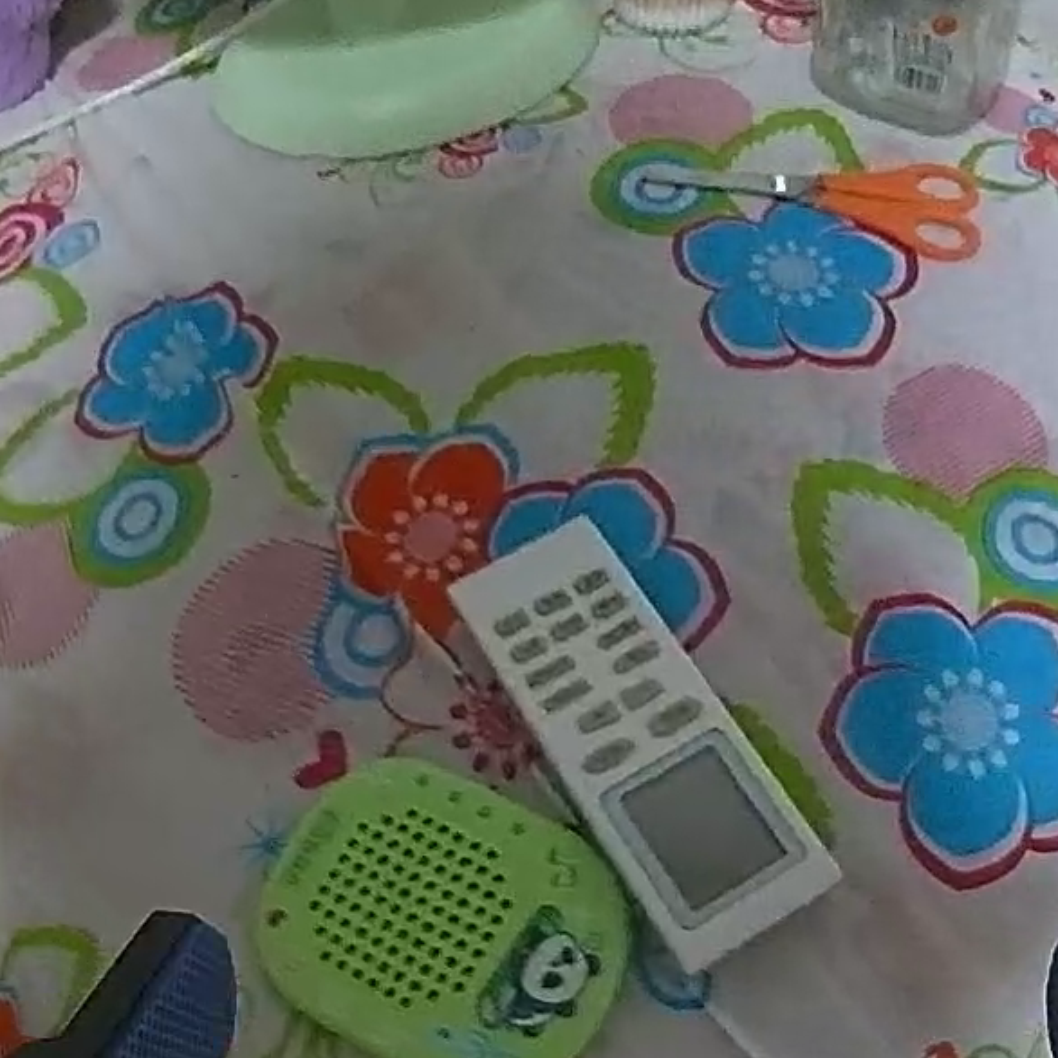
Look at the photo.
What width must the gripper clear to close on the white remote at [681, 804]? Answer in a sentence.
Width-wise, the white remote at [681, 804] comes in at 4.4 cm.
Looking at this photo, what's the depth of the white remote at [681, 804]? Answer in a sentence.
The distance between the lens and the white remote at [681, 804] is 26.4 cm.
